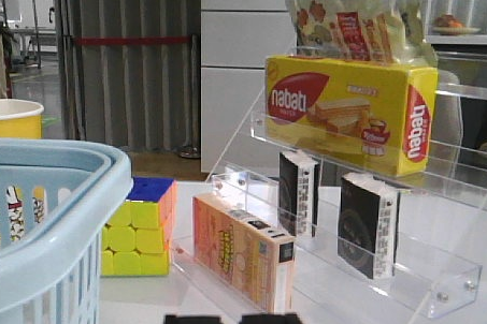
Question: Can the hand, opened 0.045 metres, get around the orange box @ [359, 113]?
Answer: No

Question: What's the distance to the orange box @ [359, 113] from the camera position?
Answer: Depth: 48 centimetres.

